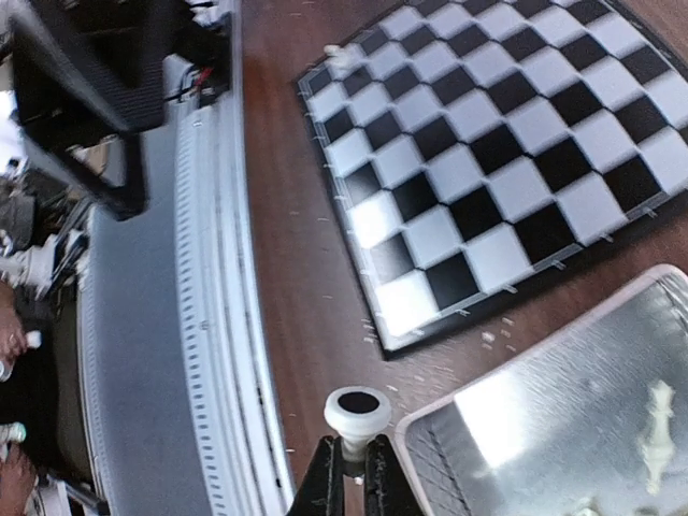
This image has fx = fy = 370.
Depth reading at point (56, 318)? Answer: From the viewpoint of this photo, point (56, 318) is 768 mm away.
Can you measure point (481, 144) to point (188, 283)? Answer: Measured point to point, point (481, 144) and point (188, 283) are 331 mm apart.
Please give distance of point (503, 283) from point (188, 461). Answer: The real-world distance between point (503, 283) and point (188, 461) is approximately 376 mm.
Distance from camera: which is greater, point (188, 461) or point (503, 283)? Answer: Between point (503, 283) and point (188, 461), the one that lies farther from the camera is point (188, 461).
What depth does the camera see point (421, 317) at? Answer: From the lens, point (421, 317) is about 222 mm away.
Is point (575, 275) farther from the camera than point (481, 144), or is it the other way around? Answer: Comparing how far point (575, 275) and point (481, 144) are from the camera, the farther is point (481, 144).
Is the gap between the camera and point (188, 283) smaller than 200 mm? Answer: no
